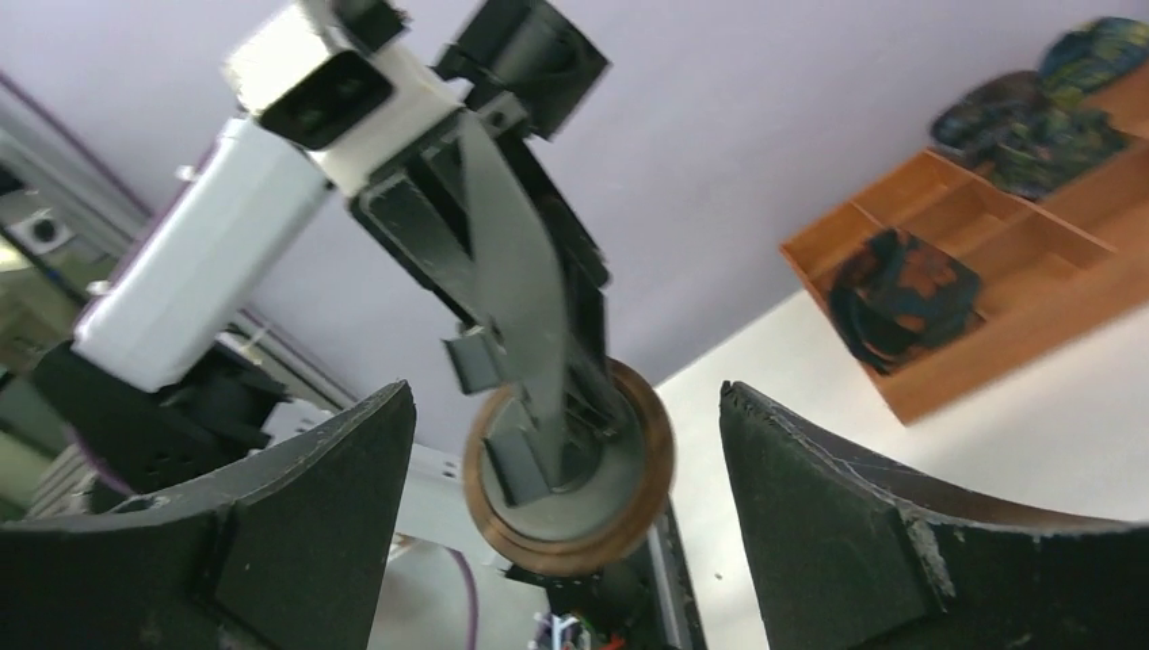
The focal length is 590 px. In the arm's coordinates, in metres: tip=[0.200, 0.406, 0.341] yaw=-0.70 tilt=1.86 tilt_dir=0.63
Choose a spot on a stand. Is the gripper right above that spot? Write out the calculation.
Stand: at (569, 469)
Where the gripper would land: below the image
Error right in the image: about -0.044 m
Error up in the image: about 0.049 m
Image right, in the arm's axes = (cos(yaw), sin(yaw)) = (cos(-0.70), sin(-0.70)) = (0.765, -0.644)
Image up, in the arm's axes = (-sin(yaw), cos(yaw)) = (0.644, 0.765)
Move = error right * image right + error up * image up = -0.044 * (0.765, -0.644) + 0.049 * (0.644, 0.765) = (-0.002, 0.066) m
Target = tip + move = (0.200, 0.406) + (-0.002, 0.066) = (0.198, 0.472) m
Distance to move = sqrt((-0.002)^2 + 0.066^2) = 0.066 m
Lined up (within 0.02 m)? 0.066 >= 0.02, so no
